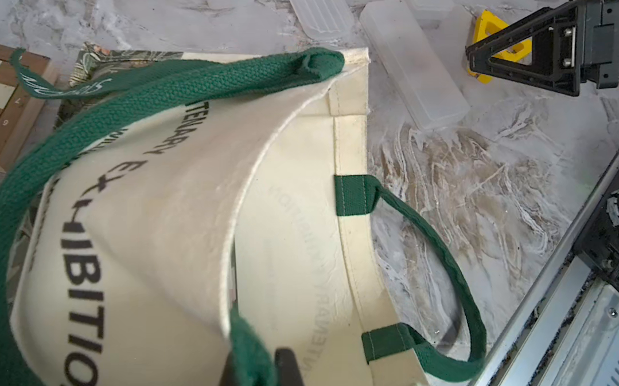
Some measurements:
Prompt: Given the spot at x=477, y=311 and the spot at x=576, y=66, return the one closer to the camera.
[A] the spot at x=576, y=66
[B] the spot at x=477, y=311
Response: [A] the spot at x=576, y=66

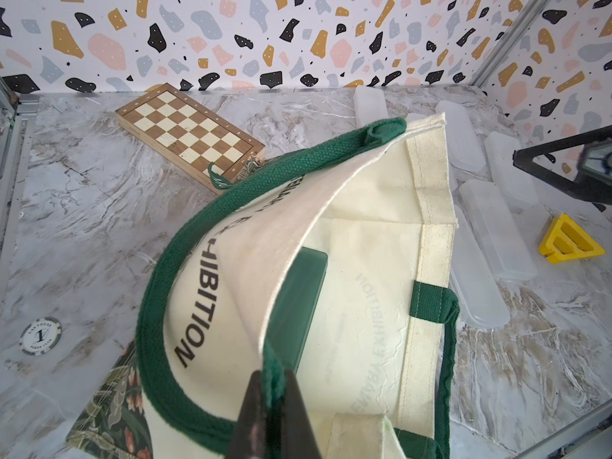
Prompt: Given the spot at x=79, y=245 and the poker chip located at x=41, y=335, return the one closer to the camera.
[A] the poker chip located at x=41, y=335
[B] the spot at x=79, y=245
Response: [A] the poker chip located at x=41, y=335

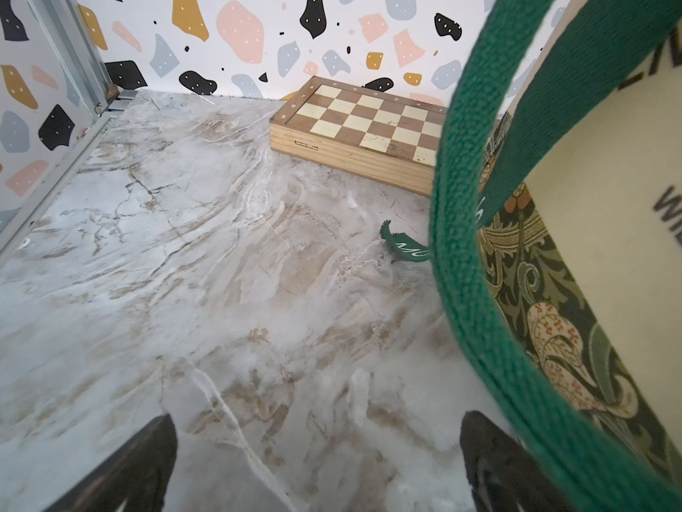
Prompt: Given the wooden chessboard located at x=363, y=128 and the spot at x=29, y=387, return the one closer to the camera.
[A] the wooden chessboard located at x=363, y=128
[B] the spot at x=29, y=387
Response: [B] the spot at x=29, y=387

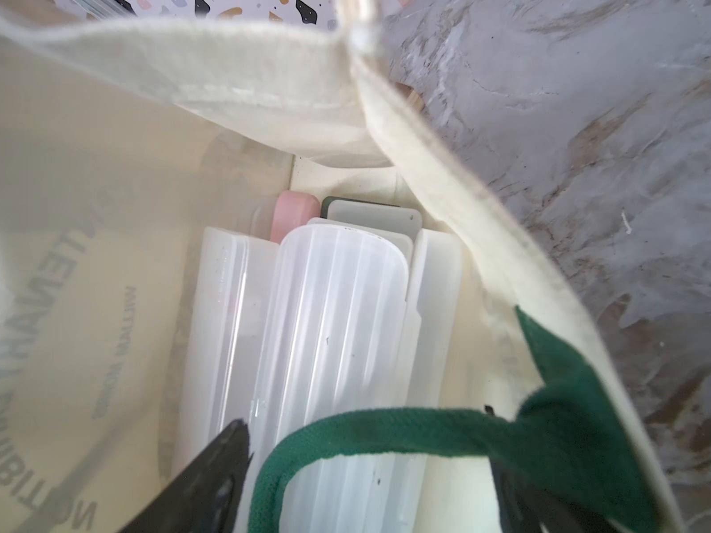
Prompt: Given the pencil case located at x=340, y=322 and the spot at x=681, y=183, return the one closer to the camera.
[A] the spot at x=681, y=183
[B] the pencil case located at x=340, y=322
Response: [B] the pencil case located at x=340, y=322

